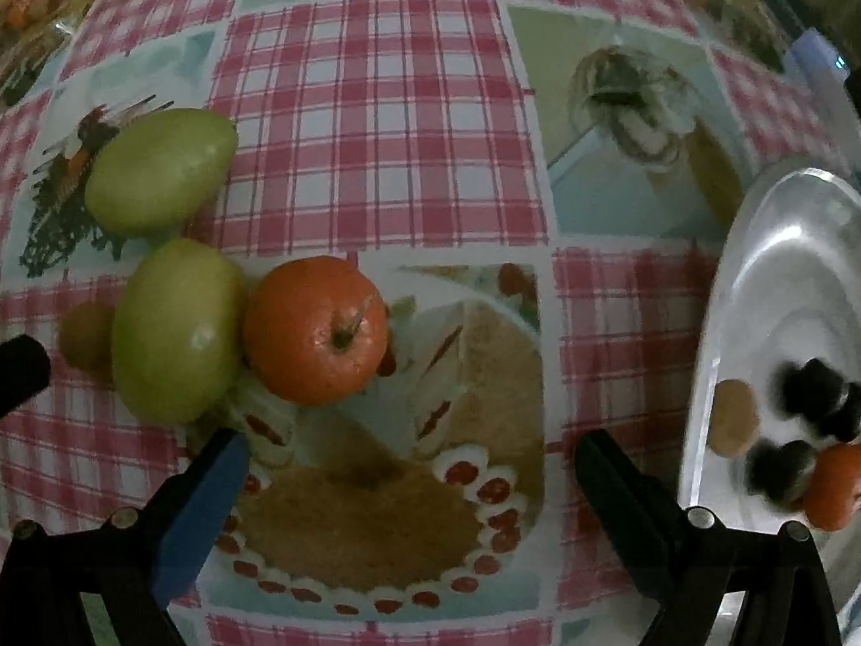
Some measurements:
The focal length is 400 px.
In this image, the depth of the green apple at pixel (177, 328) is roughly 8 centimeters.
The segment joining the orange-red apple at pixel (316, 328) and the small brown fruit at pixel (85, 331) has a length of 8 centimeters.
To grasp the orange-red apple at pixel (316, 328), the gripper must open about 4 centimeters.
